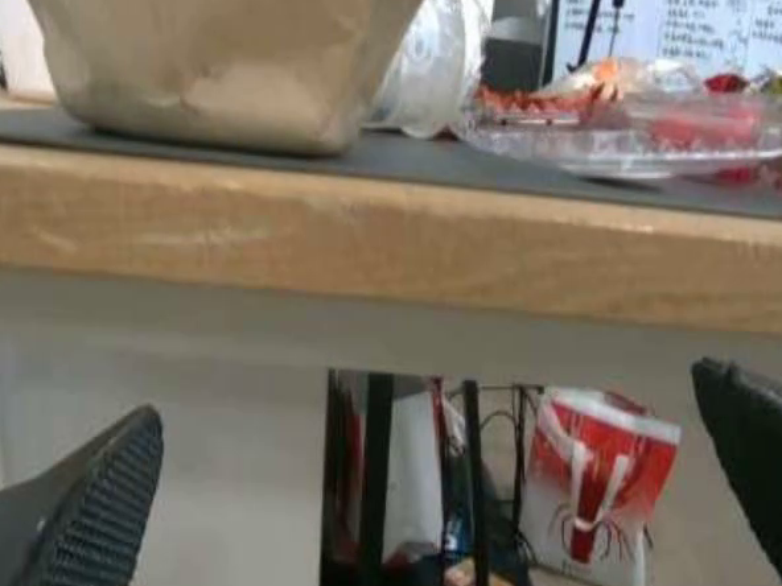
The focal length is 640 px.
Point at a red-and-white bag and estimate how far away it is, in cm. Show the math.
Position in the image: (601, 458)
Edges: (525, 475), (654, 503)
Span in the image = sqrt((654 - 525)**2 + (503 - 475)**2) = 132 px
True span ~ 26.9 cm
Depth = focal length * true span / span in the image = 640 * 26.9 / 132 = 130.4 cm
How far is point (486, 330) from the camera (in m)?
0.183
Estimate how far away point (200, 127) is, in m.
0.208
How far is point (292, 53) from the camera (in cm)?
19.5
